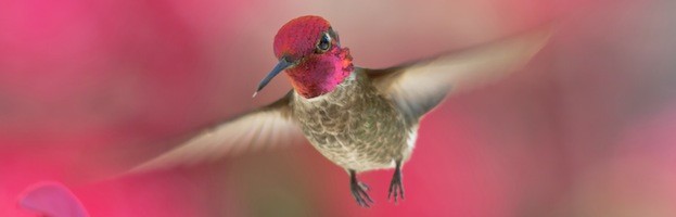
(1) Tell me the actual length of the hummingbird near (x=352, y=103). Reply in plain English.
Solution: Tip to tip, the hummingbird near (x=352, y=103) measures about 11.3 centimeters.
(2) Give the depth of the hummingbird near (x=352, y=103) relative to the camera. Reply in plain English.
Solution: The photo places the hummingbird near (x=352, y=103) at a depth of 28.5 centimeters.
